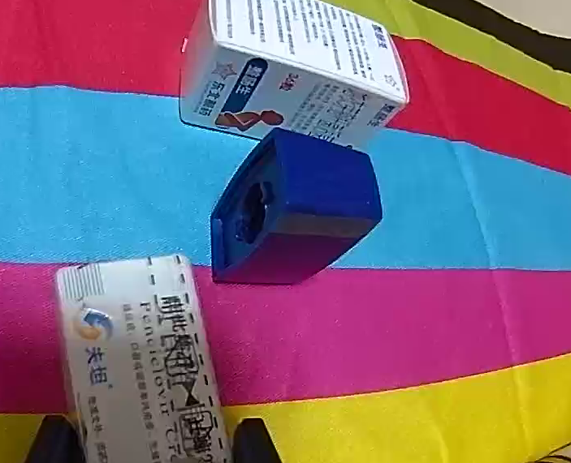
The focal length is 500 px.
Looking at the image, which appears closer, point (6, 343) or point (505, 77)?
point (6, 343)

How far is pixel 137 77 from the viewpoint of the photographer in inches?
6.56

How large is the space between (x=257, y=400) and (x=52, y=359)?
5.9 centimetres

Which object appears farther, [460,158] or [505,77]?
[505,77]

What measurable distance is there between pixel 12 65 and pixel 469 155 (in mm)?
204

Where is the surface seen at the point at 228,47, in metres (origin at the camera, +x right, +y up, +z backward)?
(-0.014, 0.053, -0.136)

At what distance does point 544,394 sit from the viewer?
0.652ft

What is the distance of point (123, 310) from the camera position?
0.362 feet

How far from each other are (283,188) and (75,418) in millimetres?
70

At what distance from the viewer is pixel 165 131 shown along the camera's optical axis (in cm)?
16.2

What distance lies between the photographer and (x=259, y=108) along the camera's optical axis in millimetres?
160

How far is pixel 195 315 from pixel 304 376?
4.7cm

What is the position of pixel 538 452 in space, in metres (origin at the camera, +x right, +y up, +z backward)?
(0.118, -0.088, -0.185)

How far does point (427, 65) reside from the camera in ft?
0.84

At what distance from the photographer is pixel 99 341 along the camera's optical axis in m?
0.10

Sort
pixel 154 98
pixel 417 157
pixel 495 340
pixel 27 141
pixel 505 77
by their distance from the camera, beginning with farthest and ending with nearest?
pixel 505 77
pixel 417 157
pixel 495 340
pixel 154 98
pixel 27 141

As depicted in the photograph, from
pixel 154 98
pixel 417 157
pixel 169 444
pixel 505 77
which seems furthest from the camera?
pixel 505 77

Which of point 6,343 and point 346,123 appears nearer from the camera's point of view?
point 6,343

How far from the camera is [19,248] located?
4.90 inches

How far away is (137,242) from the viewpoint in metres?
0.14

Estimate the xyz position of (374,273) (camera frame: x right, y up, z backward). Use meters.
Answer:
(0.032, -0.014, -0.176)

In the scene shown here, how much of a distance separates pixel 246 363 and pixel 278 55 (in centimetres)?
9.0

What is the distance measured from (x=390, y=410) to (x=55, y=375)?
0.11m
